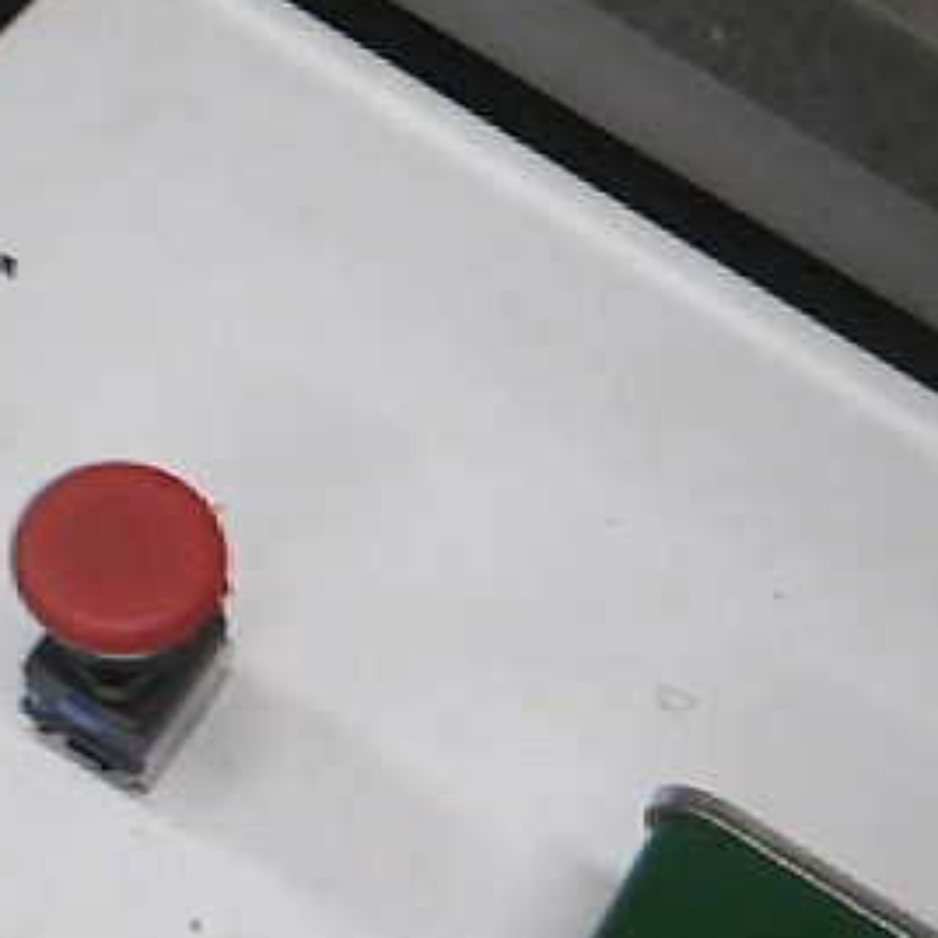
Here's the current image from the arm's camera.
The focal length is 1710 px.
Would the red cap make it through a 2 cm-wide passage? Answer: no
